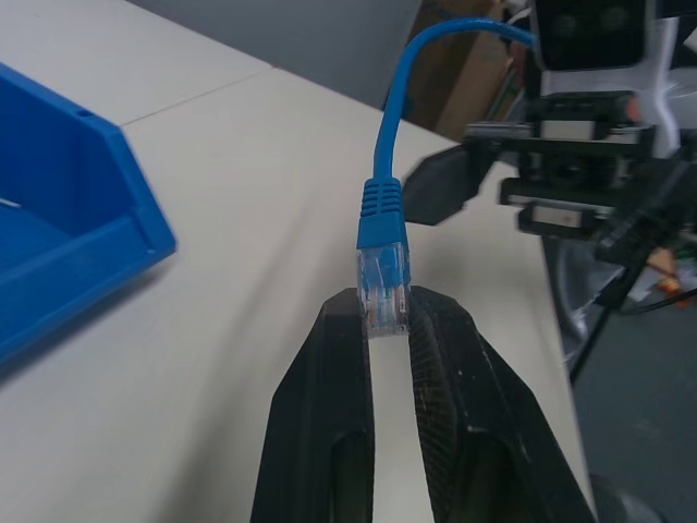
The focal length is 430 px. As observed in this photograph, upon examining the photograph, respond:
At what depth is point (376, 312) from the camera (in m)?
0.095

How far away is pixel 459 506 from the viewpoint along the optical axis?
6.5cm

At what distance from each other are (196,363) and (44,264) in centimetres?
7.5

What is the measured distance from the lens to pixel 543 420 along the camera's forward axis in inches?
2.45

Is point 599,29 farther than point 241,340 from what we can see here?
No

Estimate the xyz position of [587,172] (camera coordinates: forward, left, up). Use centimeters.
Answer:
(17.1, -9.6, 3.6)

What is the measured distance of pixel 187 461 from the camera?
6.51 inches

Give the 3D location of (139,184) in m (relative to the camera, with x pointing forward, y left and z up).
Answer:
(0.197, 0.096, 0.036)

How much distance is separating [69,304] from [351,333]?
141 millimetres

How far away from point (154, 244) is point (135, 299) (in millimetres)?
33

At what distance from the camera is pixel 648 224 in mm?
139

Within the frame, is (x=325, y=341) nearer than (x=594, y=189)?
Yes

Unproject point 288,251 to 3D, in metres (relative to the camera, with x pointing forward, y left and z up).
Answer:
(0.290, 0.041, 0.008)

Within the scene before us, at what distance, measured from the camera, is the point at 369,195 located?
0.113 m

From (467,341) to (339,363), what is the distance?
0.072 feet

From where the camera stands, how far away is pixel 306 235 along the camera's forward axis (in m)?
0.311

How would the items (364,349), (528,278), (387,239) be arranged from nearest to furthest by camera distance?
1. (364,349)
2. (387,239)
3. (528,278)

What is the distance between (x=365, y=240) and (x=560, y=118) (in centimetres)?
11.7

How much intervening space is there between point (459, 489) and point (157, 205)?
189 mm

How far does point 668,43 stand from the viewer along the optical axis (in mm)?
151

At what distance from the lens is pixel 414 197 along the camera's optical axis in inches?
6.38

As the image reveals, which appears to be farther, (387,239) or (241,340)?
(241,340)

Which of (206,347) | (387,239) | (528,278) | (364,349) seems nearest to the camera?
(364,349)
